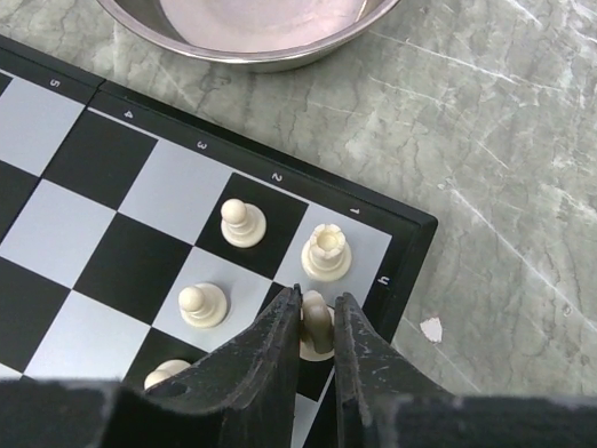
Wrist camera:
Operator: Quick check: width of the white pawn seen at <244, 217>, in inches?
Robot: 0.6 in
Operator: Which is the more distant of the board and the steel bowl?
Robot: the steel bowl
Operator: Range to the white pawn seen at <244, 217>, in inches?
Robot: 6.7 in
